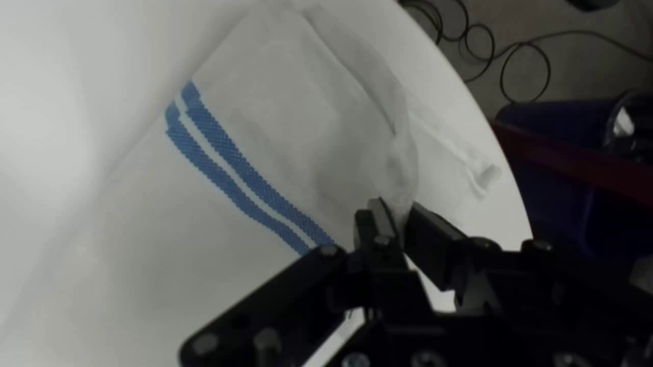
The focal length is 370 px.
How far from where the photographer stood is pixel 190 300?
0.868 ft

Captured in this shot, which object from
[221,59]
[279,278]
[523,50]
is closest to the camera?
[279,278]

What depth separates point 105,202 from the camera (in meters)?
0.239

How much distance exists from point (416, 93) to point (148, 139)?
187mm

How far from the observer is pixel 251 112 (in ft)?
0.744

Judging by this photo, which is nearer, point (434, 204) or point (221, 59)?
point (221, 59)

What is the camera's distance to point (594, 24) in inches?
47.47

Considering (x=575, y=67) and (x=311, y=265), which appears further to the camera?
(x=575, y=67)

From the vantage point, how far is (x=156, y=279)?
0.256 m

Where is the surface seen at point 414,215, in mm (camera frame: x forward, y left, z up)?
(155, -36, -13)

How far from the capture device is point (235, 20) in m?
0.237

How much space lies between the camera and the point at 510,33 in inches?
44.87

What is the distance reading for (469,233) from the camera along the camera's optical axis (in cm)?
31.4

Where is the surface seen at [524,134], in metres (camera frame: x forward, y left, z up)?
(1.010, -0.533, 0.134)

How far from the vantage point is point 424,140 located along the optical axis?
276mm

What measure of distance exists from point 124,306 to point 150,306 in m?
0.017

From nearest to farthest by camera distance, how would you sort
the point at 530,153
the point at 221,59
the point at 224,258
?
the point at 221,59, the point at 224,258, the point at 530,153

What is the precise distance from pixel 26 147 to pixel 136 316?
0.130 m

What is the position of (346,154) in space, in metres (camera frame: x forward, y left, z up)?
(0.228, -0.012, 0.018)

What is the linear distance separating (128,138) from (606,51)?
4.958ft

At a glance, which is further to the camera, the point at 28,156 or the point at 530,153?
the point at 530,153

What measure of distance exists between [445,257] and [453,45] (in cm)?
112.4

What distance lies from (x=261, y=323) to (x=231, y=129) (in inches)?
6.19
